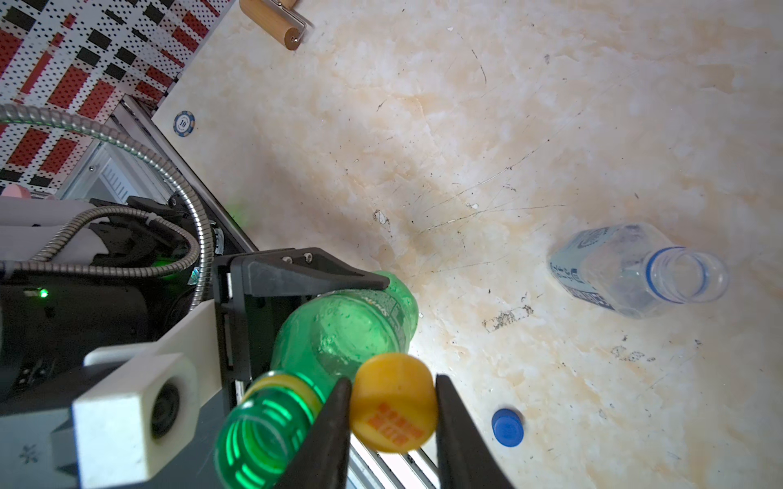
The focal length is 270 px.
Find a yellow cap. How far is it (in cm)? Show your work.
Pixel: (394, 408)
Edges: (350, 403), (437, 403)
Size in pixels = 437 - 350 = 87 px
Actual size: about 2.6 cm
Distance = focal length * actual size / size in pixels = 270 * 2.6 / 87 = 8.1 cm
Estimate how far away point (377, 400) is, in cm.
8.2
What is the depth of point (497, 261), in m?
0.325
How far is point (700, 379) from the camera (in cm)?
27.4
